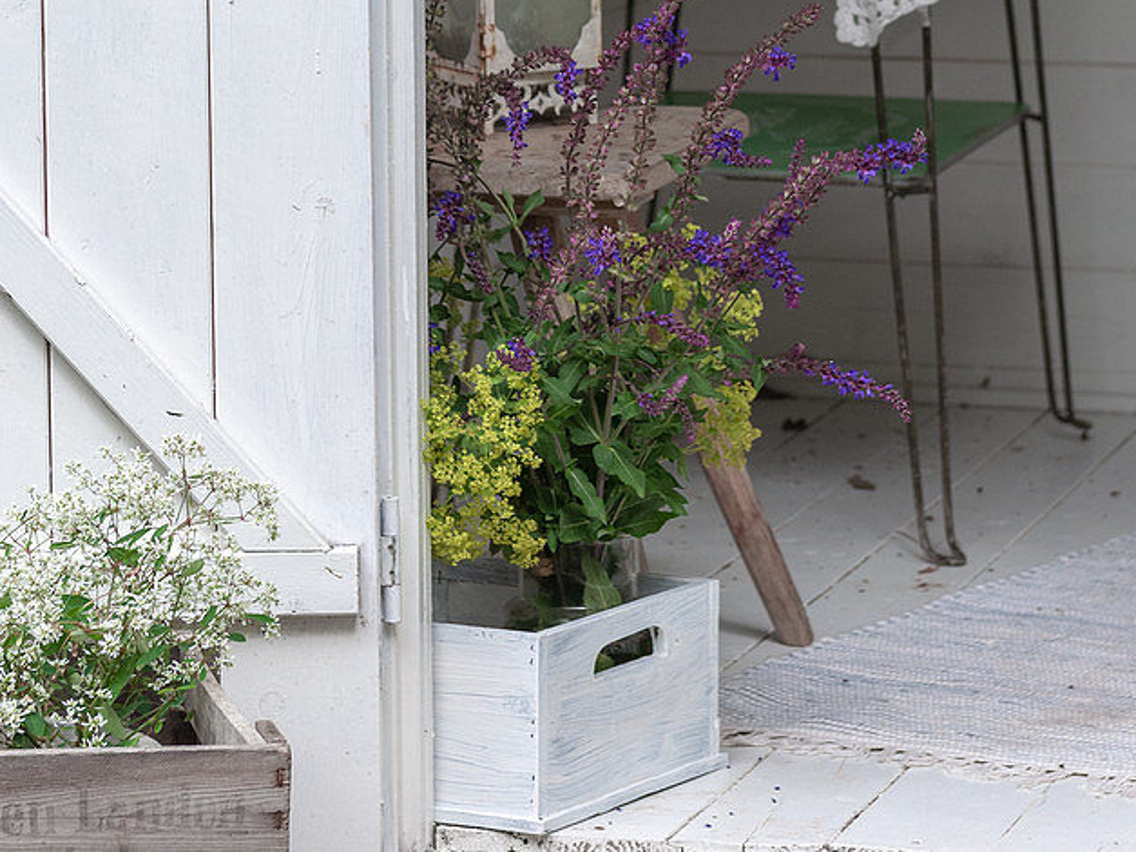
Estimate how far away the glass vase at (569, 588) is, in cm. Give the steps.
Opposite edges: (520, 597), (643, 561)
Physical size ≈ 12.3 cm
Size in pixels = √((643 - 520)² + (597 - 561)²) = 128 px
Focal length ≈ 5220 px
Depth = focal length × physical size / size in pixels = 5220 × 12.3 / 128 = 501.6 cm
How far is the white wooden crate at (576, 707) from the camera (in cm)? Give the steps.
Opposite edges: (434, 705), (718, 705)
Physical size ≈ 26.0 cm
Size in pixels = 718 - 434 = 284 px
Depth = focal length × physical size / size in pixels = 5220 × 26.0 / 284 = 477.9 cm
